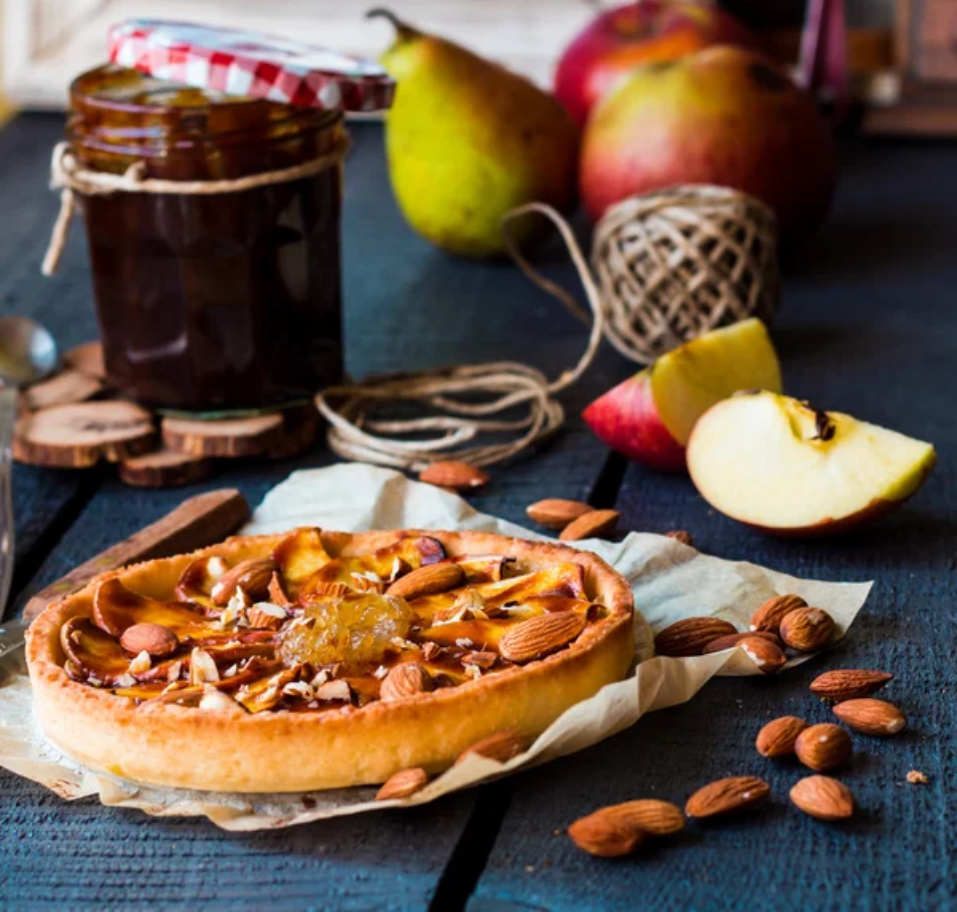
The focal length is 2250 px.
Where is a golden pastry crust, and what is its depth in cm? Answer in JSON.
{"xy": [324, 732], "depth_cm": 51.4}
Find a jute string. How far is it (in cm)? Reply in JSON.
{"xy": [142, 184], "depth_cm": 66.1}
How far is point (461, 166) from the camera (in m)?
0.827
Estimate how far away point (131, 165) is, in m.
0.664
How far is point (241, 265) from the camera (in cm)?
67.8
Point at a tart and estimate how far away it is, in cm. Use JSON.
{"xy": [324, 657], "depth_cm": 54.0}
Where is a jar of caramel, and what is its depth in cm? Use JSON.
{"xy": [211, 247], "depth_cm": 67.3}
